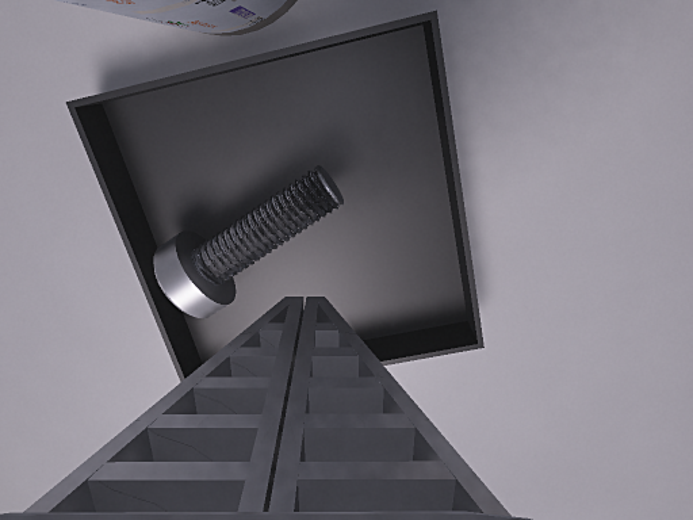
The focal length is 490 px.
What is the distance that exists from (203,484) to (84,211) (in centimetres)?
15.0

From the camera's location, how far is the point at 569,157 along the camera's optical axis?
175 mm

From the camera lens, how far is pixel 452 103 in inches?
6.65

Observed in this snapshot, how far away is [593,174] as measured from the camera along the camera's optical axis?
0.177m

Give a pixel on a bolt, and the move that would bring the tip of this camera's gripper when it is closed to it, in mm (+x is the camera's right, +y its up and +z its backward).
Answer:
[240, 245], offset (-25, 21, -35)

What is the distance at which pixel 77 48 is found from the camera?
0.164 m

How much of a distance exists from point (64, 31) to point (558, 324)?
210mm

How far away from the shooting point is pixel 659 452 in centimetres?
22.3

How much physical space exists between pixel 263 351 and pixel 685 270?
0.174m

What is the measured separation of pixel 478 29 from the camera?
160 millimetres

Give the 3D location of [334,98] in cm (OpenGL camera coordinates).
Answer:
(-0.4, 5.5, -16.6)

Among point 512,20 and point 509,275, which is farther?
point 509,275

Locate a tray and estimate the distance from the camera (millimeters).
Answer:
[274,140], 171 millimeters

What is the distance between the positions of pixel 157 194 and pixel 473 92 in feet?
0.386

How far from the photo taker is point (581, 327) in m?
0.200

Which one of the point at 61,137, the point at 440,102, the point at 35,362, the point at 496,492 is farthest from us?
the point at 496,492

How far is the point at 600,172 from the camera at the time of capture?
6.96 inches

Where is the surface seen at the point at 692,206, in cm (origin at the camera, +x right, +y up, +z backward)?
(12.8, 2.0, -18.1)

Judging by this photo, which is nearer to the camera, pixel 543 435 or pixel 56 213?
pixel 56 213
